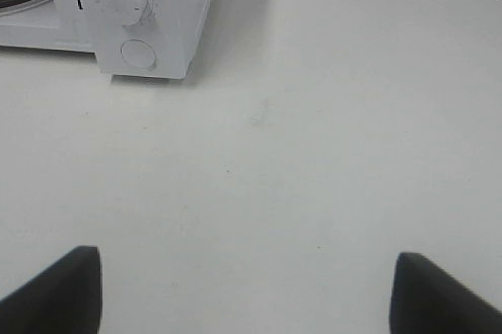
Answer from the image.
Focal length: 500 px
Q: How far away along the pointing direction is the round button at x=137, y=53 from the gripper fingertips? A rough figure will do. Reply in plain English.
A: For the fingertips to be even with the round button at x=137, y=53, the arm must advance 41 centimetres.
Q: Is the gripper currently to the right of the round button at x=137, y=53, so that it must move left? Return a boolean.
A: true
